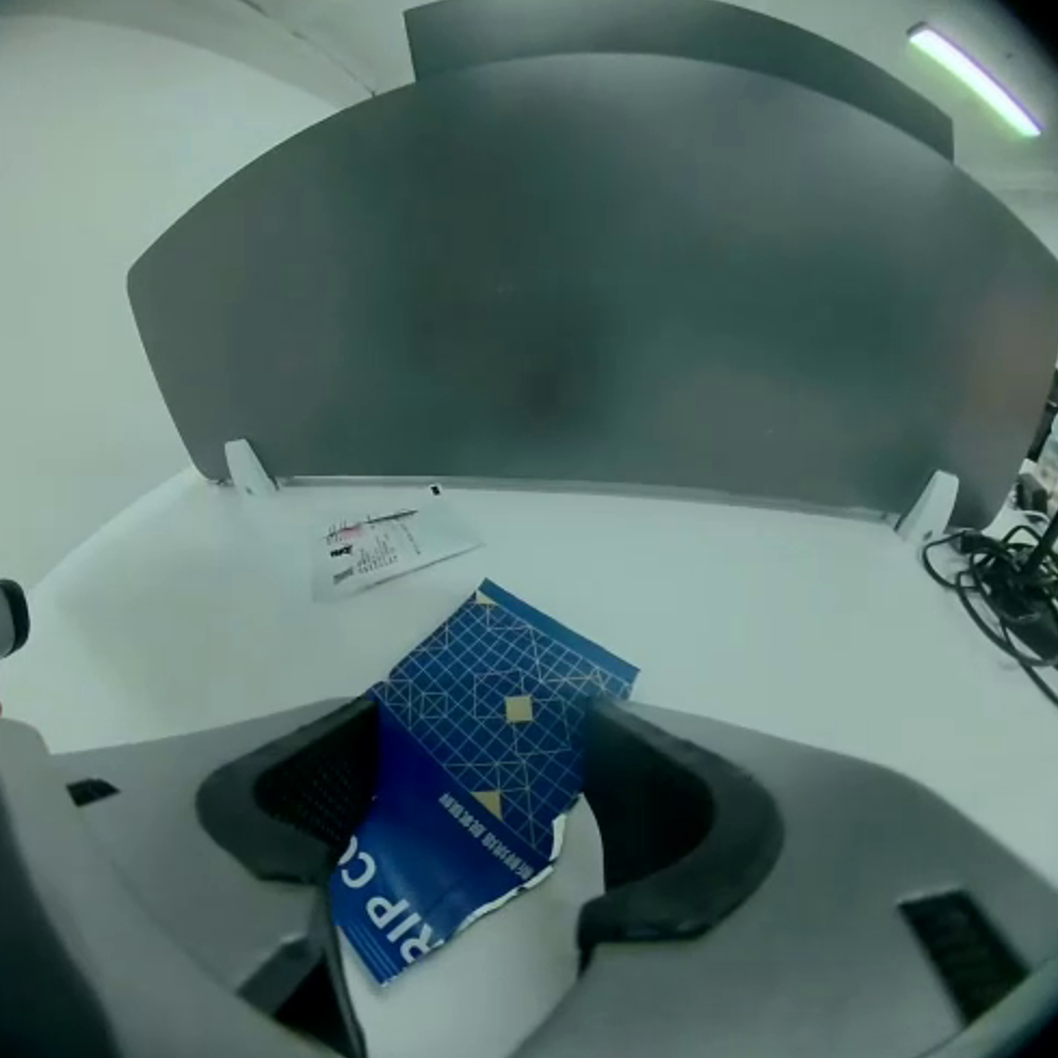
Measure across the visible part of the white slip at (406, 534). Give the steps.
True span ≈ 9.4 cm
Endpoints: (313, 569), (459, 515)
Span in pixels = √((459 − 313)² + (569 − 515)²) = 156 px
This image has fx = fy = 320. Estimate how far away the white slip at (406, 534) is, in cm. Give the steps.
Depth = focal length × true span / span in pixels = 320 × 9.4 / 156 = 19.3 cm
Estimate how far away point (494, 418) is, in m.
0.19
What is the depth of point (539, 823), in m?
0.07
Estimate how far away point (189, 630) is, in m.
0.15
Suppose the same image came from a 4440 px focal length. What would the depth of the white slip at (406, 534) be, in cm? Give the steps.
Depth = focal length × true span / span in pixels = 4440 × 9.4 / 156 = 267.5 cm
